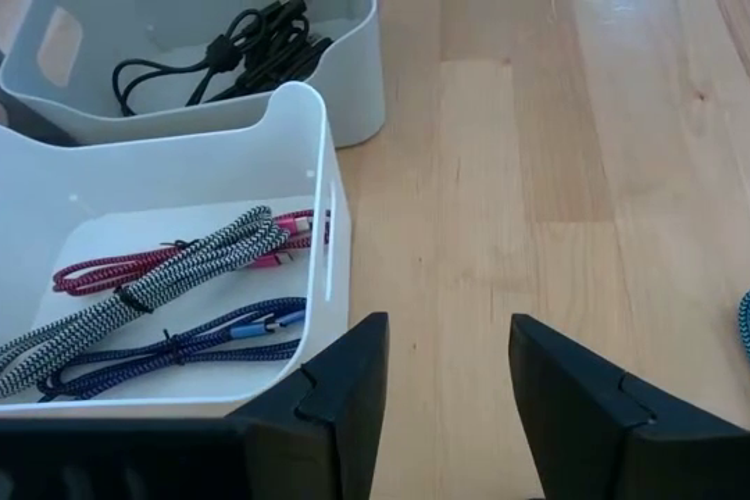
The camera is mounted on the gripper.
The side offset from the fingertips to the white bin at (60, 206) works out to 21.0 centimetres left.
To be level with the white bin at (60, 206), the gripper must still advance 15.4 centimetres.
